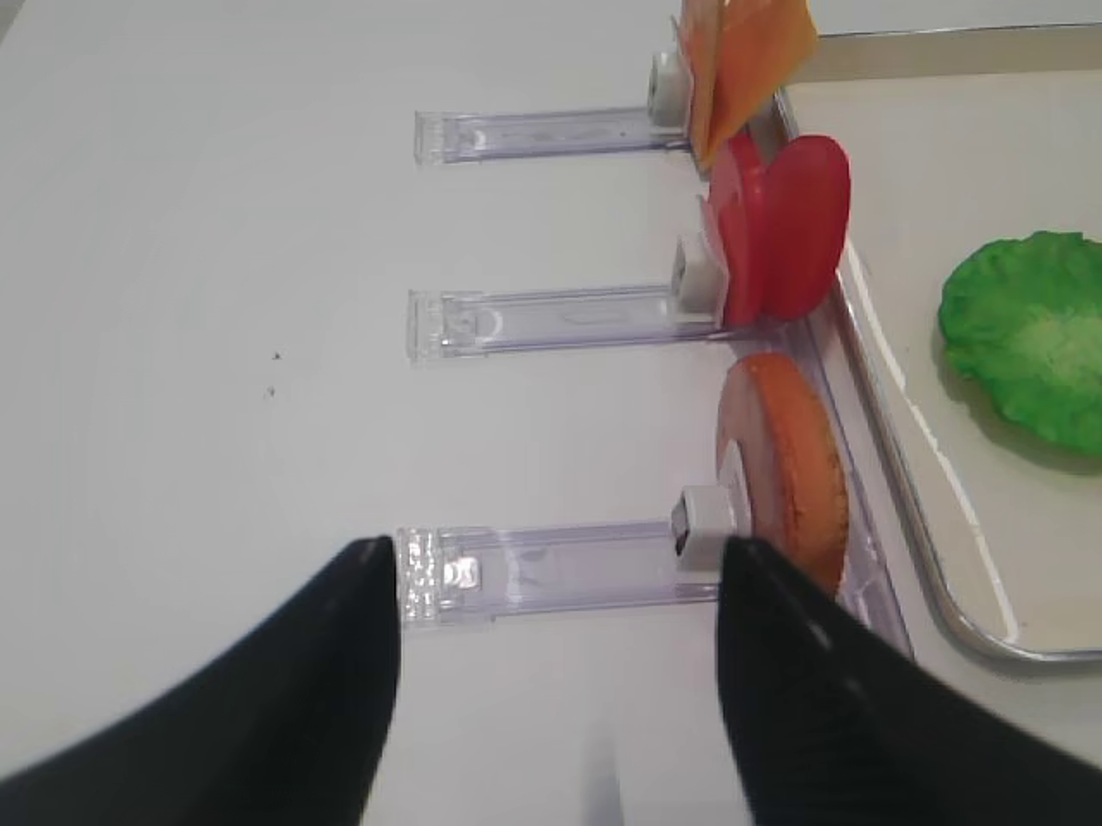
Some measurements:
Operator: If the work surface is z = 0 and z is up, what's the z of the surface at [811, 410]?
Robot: 9.2 centimetres
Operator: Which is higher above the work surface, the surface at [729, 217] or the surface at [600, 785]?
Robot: the surface at [729, 217]
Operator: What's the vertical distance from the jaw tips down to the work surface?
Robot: 19.6 centimetres
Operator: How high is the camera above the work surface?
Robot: 31.0 centimetres
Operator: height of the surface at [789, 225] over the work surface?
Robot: 7.4 centimetres
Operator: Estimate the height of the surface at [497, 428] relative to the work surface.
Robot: 0.0 centimetres
